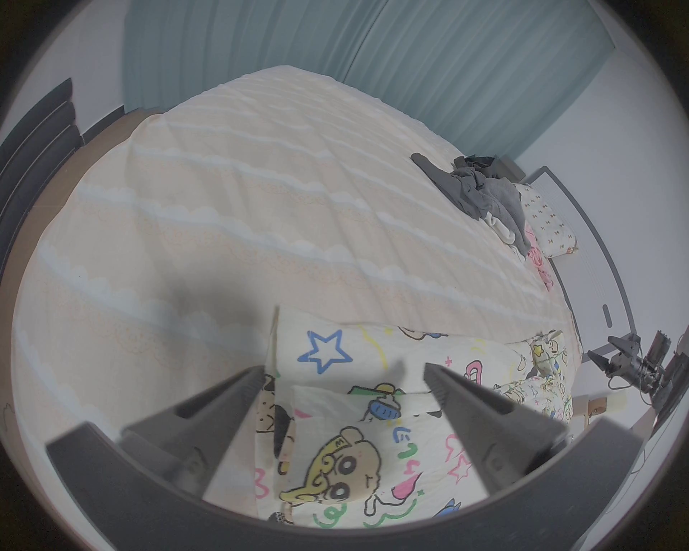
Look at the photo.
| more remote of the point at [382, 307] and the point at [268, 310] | point at [382, 307] |
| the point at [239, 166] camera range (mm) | 156 |
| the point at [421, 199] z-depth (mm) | 275 |
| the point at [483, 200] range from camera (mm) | 336 |
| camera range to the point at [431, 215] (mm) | 263 |
